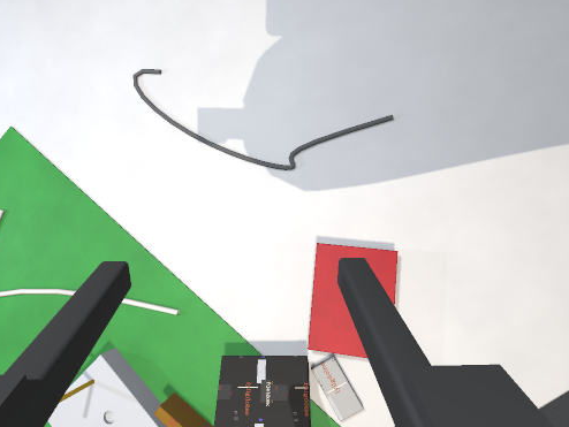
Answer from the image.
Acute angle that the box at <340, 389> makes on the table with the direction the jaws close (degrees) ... 61 deg
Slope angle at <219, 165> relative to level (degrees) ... 0 deg
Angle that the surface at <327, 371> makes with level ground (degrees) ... 0 deg
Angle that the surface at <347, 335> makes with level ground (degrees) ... 0 deg
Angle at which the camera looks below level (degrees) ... 81 deg
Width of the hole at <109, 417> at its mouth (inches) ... 0.5 inches
